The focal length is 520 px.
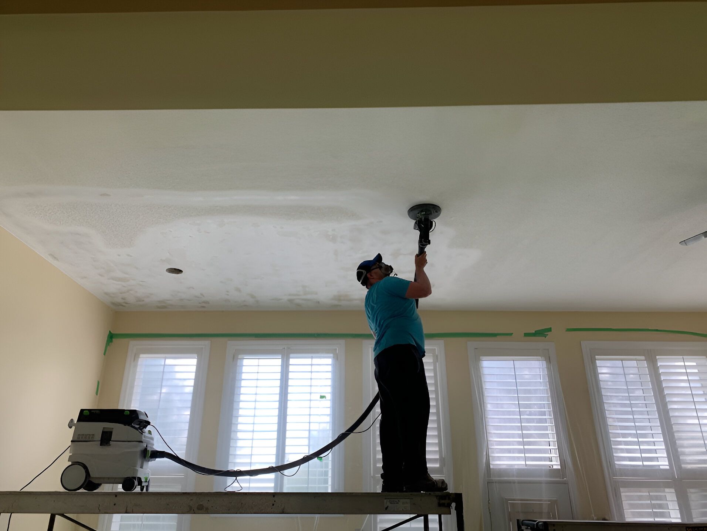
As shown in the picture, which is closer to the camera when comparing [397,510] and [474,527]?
[397,510]

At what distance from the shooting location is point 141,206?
8.95 ft

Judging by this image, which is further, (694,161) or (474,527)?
(474,527)

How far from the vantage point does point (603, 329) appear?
436 centimetres

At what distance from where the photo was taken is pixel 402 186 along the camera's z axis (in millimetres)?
2557

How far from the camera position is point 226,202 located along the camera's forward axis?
2691 mm

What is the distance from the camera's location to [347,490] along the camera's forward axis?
151 inches

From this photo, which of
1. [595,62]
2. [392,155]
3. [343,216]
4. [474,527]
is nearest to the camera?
[595,62]

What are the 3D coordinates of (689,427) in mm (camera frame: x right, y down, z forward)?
(2638, 1275, 4074)

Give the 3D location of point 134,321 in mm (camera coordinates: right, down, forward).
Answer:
(-1851, 470, 4379)

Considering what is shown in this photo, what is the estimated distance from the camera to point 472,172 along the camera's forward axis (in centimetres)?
244

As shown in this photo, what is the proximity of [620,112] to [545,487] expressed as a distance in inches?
115

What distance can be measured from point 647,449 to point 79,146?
433 cm

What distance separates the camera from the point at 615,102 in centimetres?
194

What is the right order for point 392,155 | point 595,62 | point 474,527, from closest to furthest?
point 595,62 → point 392,155 → point 474,527

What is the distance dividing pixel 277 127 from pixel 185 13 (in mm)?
519

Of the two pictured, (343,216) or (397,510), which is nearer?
(397,510)

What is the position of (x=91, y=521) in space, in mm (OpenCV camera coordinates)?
(-1943, 1902, 3850)

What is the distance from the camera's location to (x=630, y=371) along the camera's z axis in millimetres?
4238

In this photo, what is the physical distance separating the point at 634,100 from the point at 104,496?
99.9 inches

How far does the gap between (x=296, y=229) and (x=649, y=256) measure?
2.26 meters

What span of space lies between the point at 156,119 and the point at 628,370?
4007 millimetres

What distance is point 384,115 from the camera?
6.69ft
